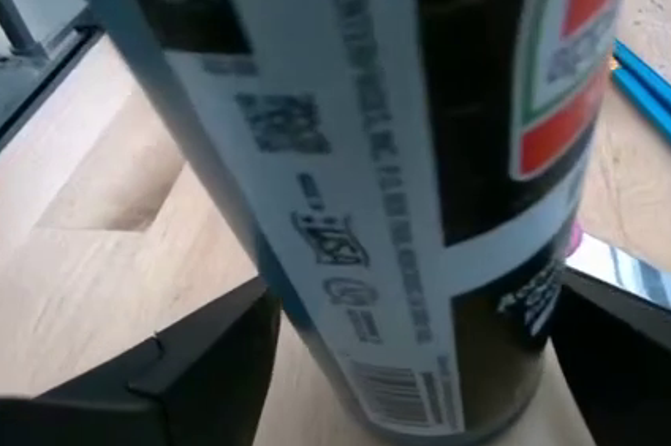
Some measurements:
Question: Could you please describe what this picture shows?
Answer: A cylindrical container with a barcode and printed label stands on a light wooden surface between two black gripper fingers, with some blue objects behind it.

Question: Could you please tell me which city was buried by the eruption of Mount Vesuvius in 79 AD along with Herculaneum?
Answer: Pompeii was buried by that eruption along with Herculaneum.

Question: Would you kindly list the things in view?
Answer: Labelled cylindrical container, black gripper fingers, wooden surface, blue objects, shiny flat object.

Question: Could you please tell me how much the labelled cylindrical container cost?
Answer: Sorry, I can't tell its price.

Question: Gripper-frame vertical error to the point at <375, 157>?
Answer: Up: 0.043 meters.

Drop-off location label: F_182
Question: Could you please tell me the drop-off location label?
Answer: The drop-off location label is F_182.

